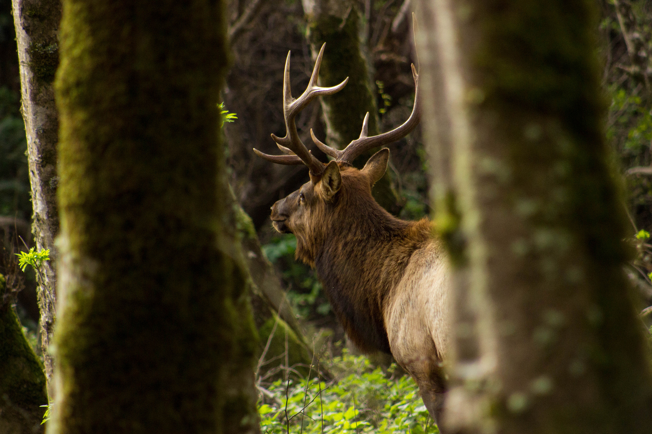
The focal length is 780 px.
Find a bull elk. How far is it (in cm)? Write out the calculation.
Pixel: (365, 247)
Opposite edges: (287, 54), (439, 414)
Size in pixels = sqrt((439 - 287)^2 + (414 - 54)^2) = 391 px
Physical size: about 175.0 cm
Depth = focal length * physical size / size in pixels = 780 * 175.0 / 391 = 349.1 cm
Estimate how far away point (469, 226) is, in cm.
184.5
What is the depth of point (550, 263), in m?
1.802
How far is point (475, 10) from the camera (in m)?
1.830
